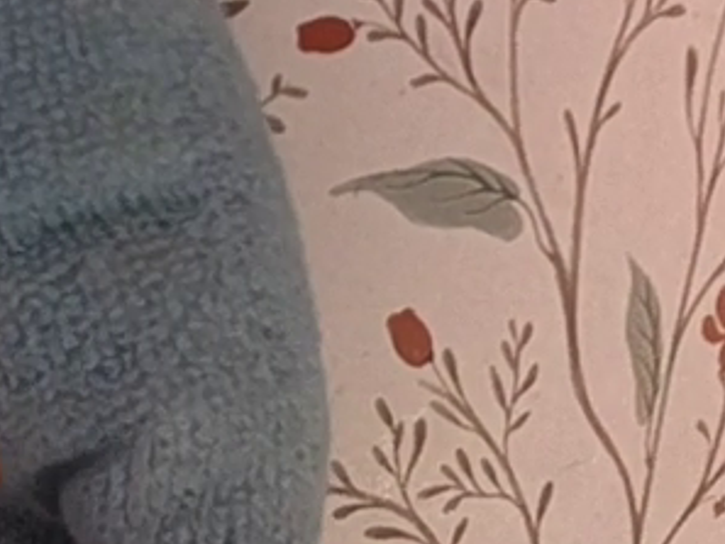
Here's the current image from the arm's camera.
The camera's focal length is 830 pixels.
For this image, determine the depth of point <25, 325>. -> roughly 2.6 inches
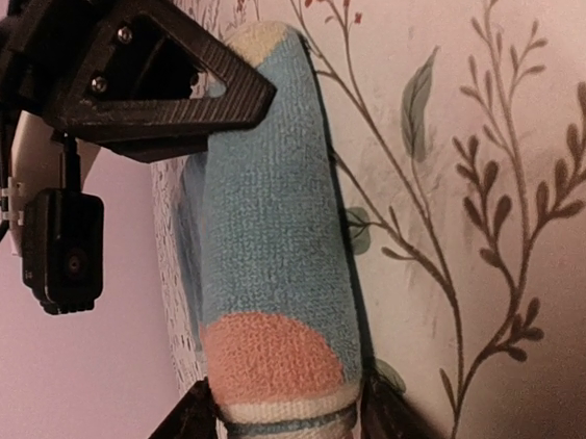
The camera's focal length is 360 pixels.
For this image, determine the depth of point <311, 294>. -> roughly 3.5 inches
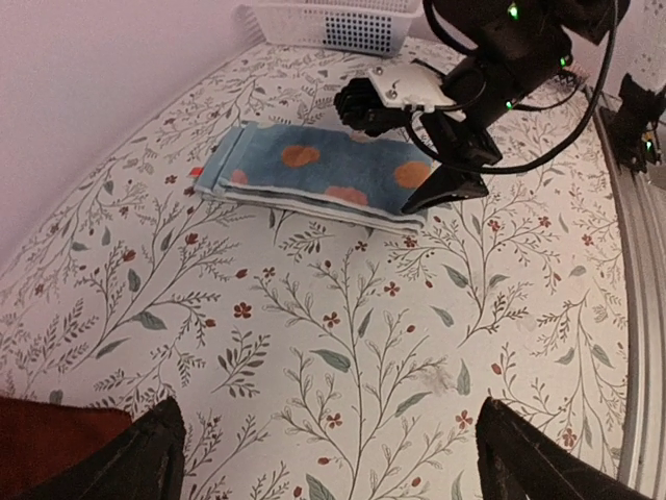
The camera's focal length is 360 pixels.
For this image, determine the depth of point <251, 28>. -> roughly 25.6 inches
